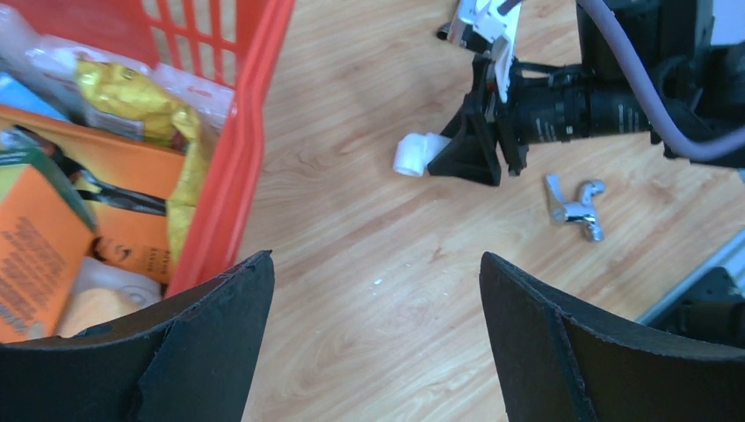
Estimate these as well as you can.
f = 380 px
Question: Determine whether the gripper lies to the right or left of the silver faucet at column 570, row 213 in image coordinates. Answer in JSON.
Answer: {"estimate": "left"}

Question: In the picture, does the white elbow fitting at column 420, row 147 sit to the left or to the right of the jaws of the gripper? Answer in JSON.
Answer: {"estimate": "right"}

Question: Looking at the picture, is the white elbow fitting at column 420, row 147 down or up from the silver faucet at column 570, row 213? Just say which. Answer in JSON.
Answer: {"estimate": "up"}

